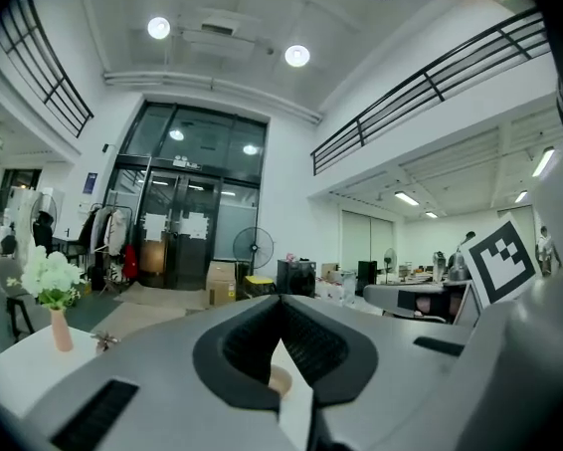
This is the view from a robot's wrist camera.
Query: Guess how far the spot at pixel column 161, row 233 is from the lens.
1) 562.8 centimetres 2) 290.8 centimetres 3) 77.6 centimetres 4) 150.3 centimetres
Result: 2
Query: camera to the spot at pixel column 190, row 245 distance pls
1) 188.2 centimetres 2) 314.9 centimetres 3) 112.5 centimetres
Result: 2
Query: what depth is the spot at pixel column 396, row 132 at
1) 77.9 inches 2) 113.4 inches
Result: 1
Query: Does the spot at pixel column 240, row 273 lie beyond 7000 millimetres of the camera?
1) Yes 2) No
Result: 2
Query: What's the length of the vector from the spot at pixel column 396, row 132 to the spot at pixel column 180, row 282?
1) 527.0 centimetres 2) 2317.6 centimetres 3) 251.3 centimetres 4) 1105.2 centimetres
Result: 1
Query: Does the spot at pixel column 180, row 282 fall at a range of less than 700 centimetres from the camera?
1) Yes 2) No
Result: 1
